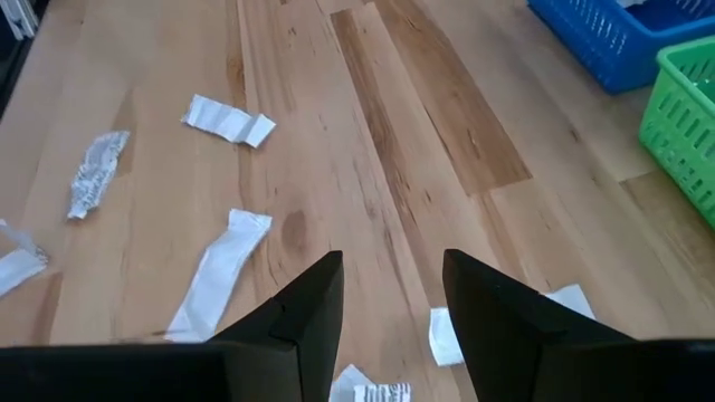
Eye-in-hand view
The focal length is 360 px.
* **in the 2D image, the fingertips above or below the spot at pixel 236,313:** Above
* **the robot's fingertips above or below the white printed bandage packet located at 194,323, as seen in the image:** Above
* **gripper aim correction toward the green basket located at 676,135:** 15.8 centimetres right / 2.0 centimetres up
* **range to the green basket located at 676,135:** 19.5 centimetres
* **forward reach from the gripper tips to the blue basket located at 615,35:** 14.6 centimetres
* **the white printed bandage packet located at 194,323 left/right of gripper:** Left
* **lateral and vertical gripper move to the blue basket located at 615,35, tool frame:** 14.2 centimetres right / 7.3 centimetres up
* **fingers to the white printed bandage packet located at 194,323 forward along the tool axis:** 7.3 centimetres
